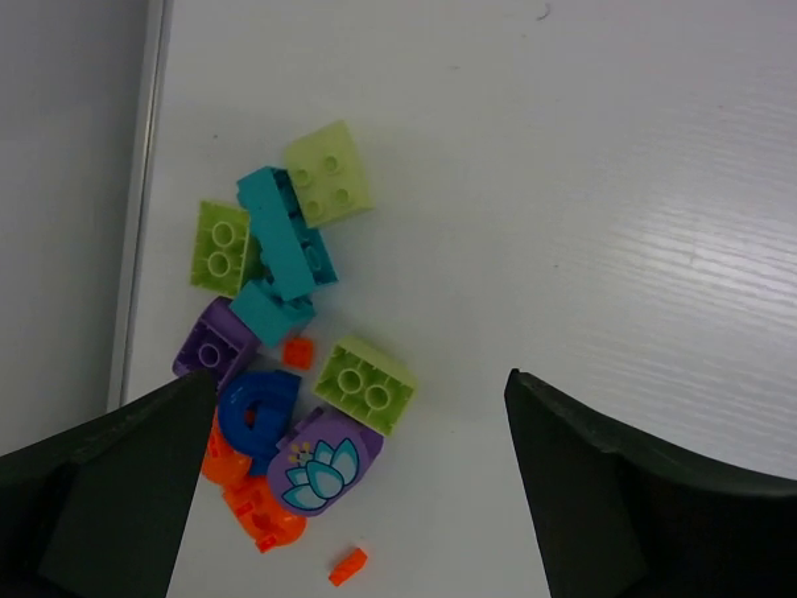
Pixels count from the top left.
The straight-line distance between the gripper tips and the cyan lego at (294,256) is 11.4 cm.
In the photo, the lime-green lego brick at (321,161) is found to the left of the gripper.
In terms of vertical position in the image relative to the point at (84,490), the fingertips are further up.
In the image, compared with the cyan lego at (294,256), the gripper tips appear lower.
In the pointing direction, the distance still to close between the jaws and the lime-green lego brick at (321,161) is 13.4 cm.
